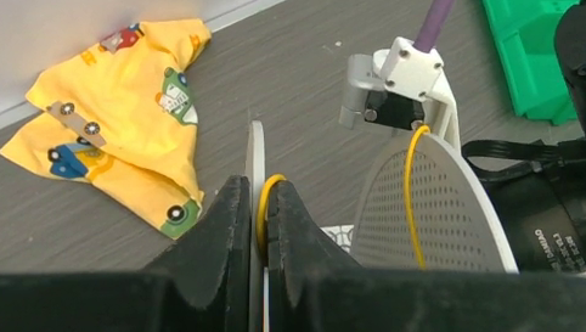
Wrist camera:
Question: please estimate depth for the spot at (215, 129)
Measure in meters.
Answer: 0.623

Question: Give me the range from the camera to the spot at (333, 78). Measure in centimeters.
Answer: 66.3

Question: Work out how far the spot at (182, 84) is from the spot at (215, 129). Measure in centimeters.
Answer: 6.6

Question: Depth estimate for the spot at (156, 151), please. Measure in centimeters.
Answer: 58.2

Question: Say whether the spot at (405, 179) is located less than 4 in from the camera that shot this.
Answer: Nope.

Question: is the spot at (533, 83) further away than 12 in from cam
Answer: Yep.

